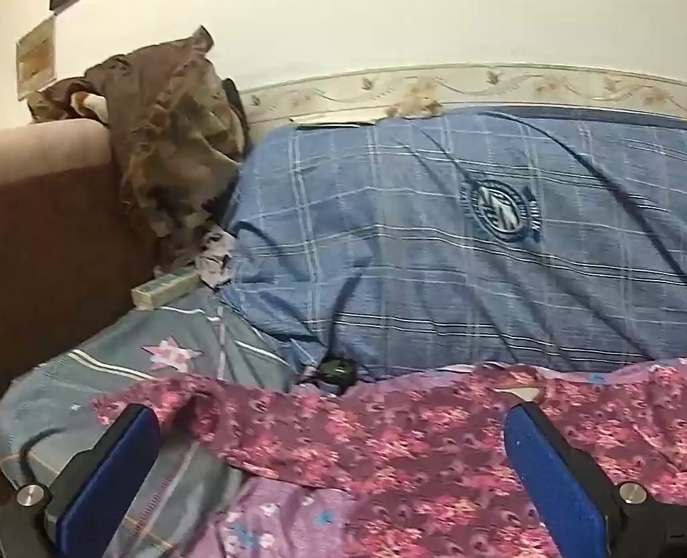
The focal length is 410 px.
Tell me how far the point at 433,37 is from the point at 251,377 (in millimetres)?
874

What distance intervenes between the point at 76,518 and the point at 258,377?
0.622 metres

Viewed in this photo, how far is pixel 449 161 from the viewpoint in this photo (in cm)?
69.0

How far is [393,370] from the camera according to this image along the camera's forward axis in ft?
2.347

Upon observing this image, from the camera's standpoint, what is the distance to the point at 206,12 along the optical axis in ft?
3.275

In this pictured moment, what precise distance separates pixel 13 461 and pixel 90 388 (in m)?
0.171

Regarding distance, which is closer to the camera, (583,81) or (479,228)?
(479,228)

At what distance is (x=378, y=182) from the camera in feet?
2.407

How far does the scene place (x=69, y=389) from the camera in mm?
482

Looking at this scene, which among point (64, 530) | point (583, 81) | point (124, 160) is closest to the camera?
point (64, 530)

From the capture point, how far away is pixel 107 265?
0.634 metres

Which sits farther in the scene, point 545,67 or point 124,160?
point 545,67

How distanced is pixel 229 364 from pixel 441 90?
2.526ft

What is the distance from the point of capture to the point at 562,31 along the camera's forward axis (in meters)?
0.774

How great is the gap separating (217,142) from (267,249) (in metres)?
0.257

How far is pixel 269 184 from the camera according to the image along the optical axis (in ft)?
2.625

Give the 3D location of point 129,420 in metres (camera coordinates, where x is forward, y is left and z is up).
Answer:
(0.091, 0.055, -0.036)

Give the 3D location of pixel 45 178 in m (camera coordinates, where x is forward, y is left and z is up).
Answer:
(0.508, 0.468, 0.162)

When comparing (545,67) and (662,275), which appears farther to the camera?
(545,67)

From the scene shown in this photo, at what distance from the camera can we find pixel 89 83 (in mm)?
661

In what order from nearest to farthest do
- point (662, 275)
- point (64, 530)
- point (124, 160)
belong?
point (64, 530)
point (662, 275)
point (124, 160)

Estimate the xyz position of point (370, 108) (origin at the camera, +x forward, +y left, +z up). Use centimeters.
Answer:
(94.9, -6.9, 42.1)

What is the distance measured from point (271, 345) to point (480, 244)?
416 mm
